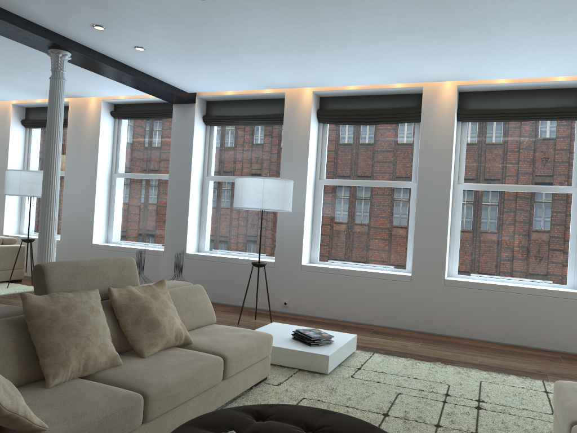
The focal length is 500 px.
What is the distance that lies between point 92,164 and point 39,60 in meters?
2.35

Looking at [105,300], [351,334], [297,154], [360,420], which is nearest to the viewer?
[360,420]

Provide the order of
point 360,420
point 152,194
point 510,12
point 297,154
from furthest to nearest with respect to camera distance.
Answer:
point 152,194
point 297,154
point 510,12
point 360,420

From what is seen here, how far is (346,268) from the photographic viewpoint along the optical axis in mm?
6516

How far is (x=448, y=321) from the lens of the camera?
19.5 ft

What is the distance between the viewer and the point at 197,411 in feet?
9.62

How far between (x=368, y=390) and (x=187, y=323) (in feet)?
4.78

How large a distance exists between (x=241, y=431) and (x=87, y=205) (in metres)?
6.81

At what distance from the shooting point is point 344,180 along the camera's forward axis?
6.87 m

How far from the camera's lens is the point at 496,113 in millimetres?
6010

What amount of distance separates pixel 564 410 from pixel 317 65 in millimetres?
4113

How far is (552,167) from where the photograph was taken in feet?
19.4

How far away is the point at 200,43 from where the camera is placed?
508cm

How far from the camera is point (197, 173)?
7543 millimetres

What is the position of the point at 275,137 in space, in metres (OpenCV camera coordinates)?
(-0.19, -1.16, 7.29)

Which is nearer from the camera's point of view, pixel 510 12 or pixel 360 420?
pixel 360 420

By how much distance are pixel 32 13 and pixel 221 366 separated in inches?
144

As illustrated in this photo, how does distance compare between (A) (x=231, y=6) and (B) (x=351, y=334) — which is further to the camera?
(B) (x=351, y=334)

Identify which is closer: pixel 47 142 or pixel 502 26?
pixel 502 26

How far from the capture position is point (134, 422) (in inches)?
94.2

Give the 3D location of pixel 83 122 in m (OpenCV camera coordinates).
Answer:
(-3.38, -1.55, 8.21)

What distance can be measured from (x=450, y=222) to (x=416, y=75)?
6.12 feet

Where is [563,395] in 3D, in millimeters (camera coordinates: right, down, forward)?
(1578, 1026, 2865)
